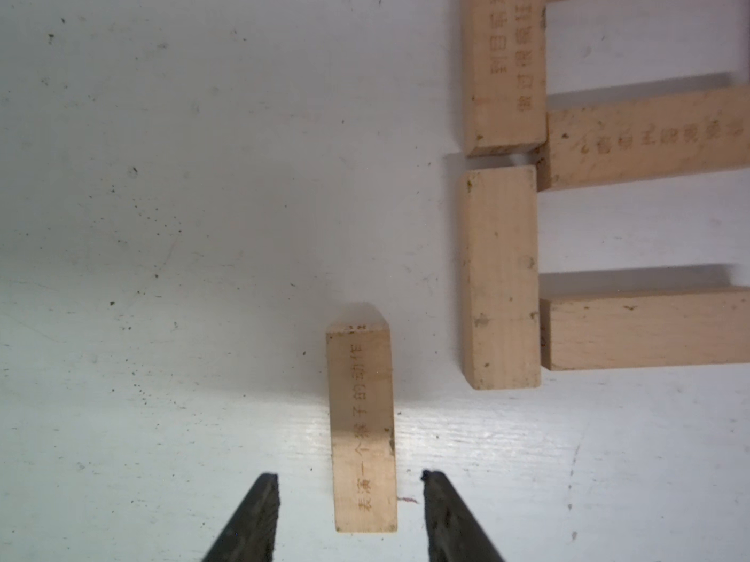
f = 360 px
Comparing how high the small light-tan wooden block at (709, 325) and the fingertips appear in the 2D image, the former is higher.
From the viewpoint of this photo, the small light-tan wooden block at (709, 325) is 12.5 centimetres away.
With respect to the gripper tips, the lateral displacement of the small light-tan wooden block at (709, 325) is 12.4 centimetres to the right.
